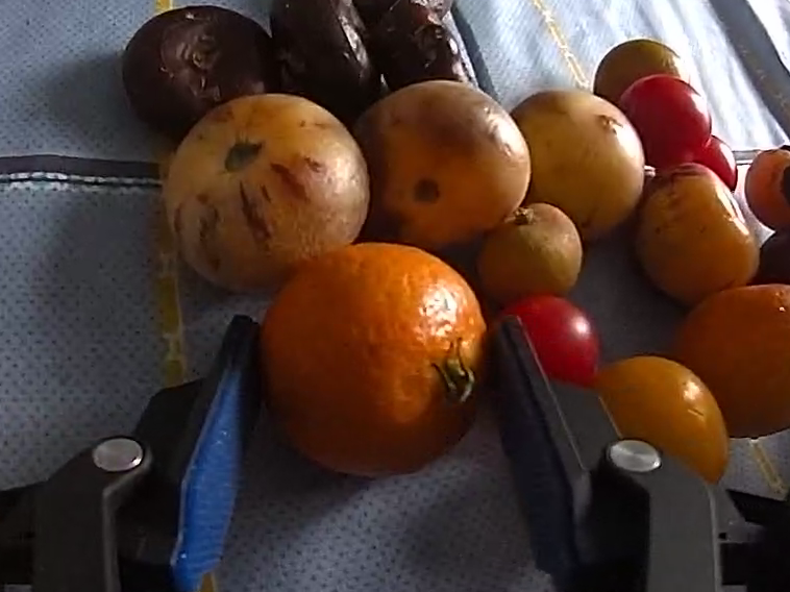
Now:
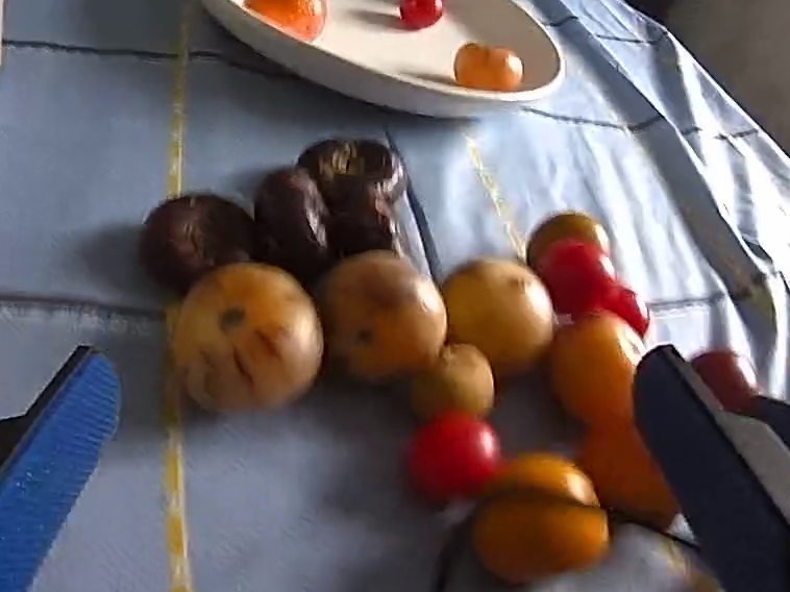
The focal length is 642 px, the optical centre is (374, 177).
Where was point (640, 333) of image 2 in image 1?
[731, 191]
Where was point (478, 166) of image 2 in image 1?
out of view
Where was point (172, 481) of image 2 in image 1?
hidden
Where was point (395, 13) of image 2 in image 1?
out of view
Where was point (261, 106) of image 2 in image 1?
out of view
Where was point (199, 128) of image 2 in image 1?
out of view
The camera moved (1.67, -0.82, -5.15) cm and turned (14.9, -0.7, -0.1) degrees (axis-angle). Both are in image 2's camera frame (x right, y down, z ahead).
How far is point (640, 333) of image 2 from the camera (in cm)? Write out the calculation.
In image 1: (731, 191)
Lens distortion: too large to triangulate
Estimated depth ≈ 24.4 cm
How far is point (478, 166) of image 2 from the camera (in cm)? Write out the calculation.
In image 1: out of view, so can't triangulate
Estimated depth ≈ 34.0 cm
